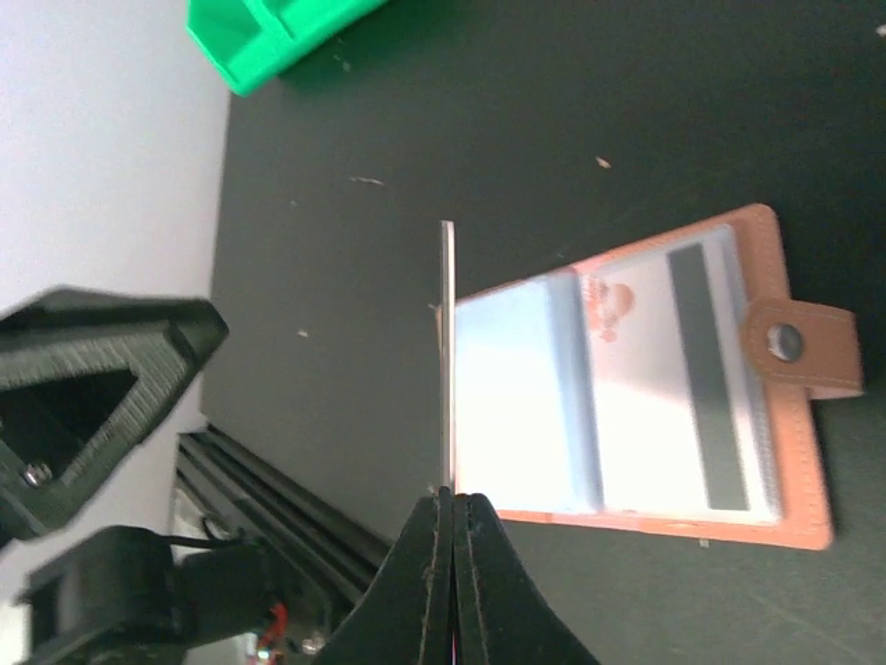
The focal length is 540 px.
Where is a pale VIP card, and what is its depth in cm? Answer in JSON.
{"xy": [681, 423], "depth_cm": 17.9}
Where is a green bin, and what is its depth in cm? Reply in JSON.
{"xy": [241, 51], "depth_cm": 44.6}
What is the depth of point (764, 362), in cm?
13.2
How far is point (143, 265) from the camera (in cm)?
62.2
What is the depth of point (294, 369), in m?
0.43
